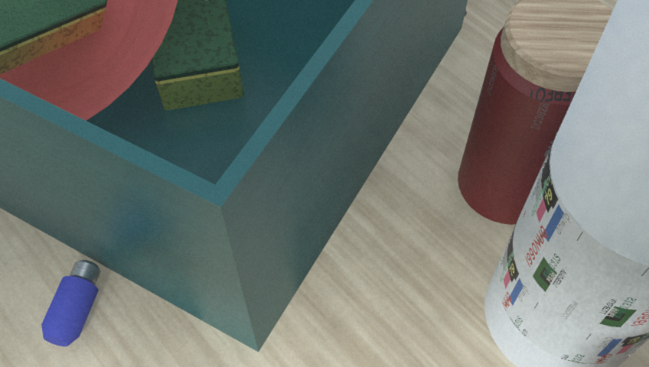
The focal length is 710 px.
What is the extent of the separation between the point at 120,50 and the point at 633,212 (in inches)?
14.11

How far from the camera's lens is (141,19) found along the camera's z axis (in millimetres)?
492

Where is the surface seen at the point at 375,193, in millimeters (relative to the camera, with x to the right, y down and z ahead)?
(34, 7, 478)

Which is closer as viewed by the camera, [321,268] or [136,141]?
[321,268]

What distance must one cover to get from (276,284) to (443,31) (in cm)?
22.7

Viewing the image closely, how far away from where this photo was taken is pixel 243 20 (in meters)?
0.561

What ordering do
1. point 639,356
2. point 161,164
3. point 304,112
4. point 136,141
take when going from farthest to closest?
point 136,141
point 639,356
point 304,112
point 161,164

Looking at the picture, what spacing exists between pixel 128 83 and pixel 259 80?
0.335ft

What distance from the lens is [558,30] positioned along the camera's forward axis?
13.90 inches

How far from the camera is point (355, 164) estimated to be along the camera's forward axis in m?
0.438

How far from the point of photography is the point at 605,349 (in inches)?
13.96

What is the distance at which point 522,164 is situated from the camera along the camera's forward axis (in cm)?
40.1

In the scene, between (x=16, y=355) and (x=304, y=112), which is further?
(x=16, y=355)

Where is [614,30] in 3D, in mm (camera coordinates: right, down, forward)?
(97, -51, 237)

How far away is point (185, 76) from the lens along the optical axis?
1.595 feet

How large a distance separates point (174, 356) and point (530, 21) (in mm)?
273

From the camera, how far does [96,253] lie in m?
0.436

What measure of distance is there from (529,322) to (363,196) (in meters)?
0.149

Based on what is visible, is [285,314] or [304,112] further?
[285,314]

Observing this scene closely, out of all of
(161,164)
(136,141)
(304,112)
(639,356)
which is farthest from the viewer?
(136,141)

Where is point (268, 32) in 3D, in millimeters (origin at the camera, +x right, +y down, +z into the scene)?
(-44, -118, 554)

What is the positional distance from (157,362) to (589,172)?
271 mm

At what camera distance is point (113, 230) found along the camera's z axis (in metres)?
0.377
